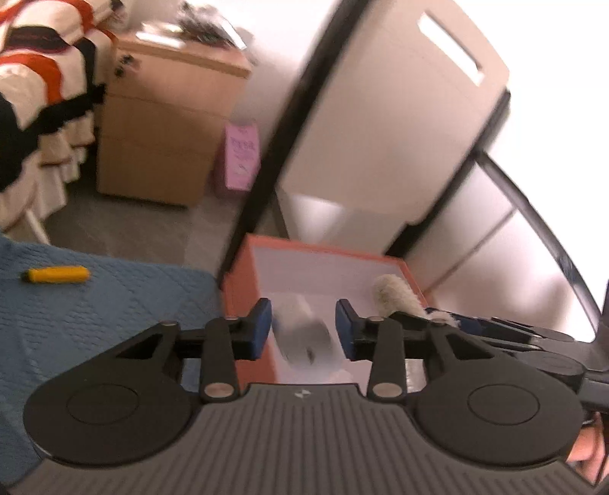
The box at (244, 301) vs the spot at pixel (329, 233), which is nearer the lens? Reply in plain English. Going with the box at (244, 301).
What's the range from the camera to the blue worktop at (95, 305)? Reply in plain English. It's roughly 299 mm from the lens.
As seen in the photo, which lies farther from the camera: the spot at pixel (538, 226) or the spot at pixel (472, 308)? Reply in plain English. The spot at pixel (472, 308) is more distant.
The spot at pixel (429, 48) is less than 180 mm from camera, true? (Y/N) N
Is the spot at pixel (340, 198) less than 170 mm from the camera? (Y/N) N
